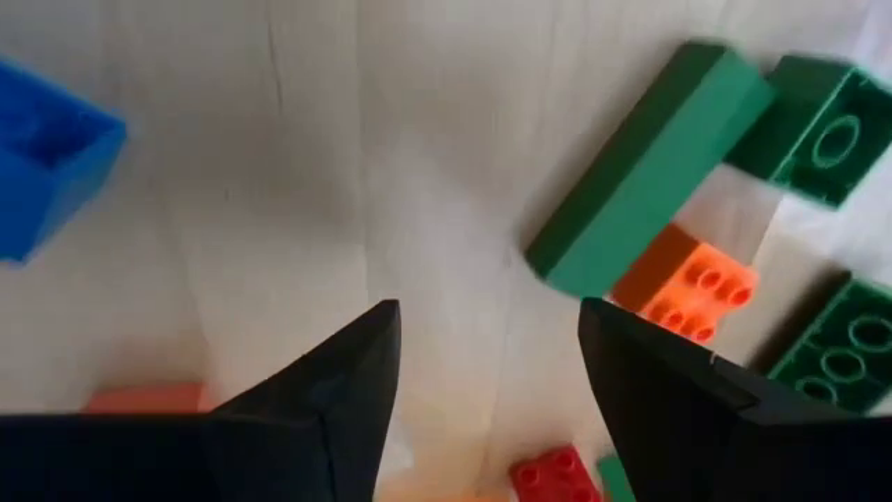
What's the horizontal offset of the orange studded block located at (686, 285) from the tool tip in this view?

2.5 inches to the right.

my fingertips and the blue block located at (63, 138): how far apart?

3.7 inches.

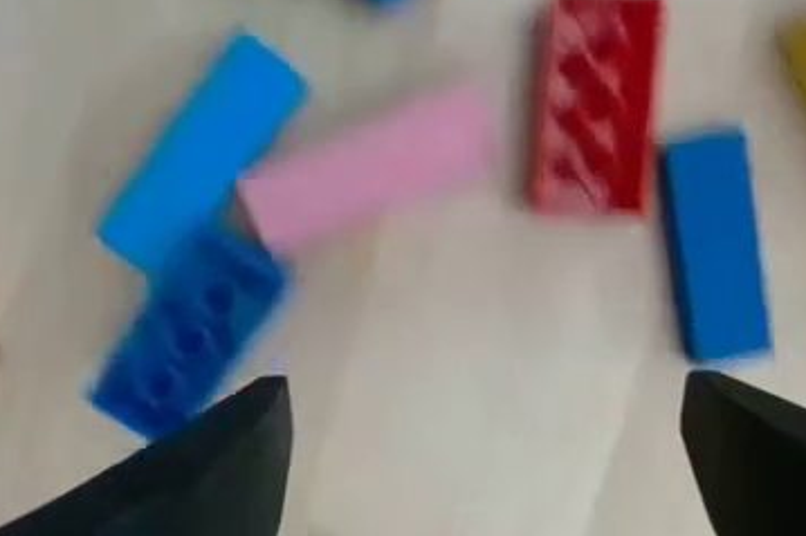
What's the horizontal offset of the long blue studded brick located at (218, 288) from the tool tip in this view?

2.7 inches to the left.

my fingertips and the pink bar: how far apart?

4.8 inches.

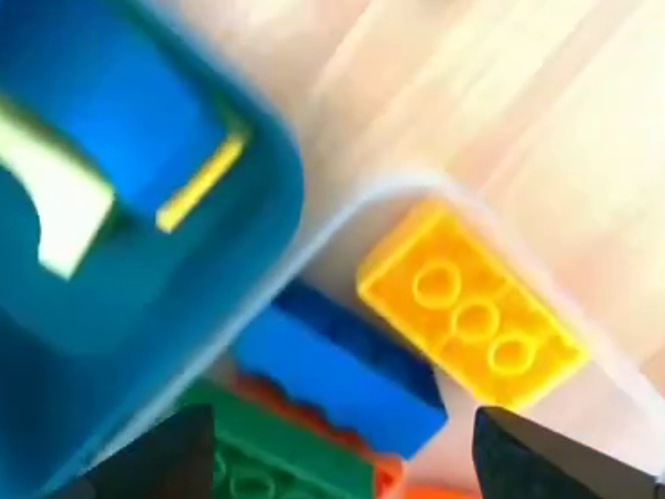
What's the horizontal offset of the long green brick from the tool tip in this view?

0.2 inches to the left.

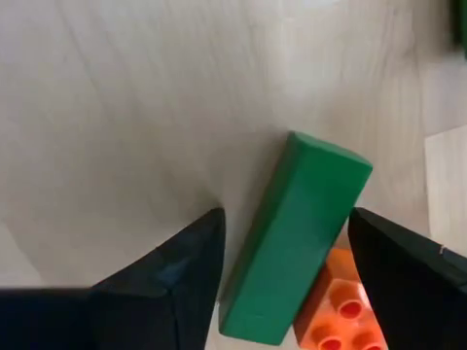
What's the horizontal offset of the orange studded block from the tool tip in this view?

0.7 inches to the right.

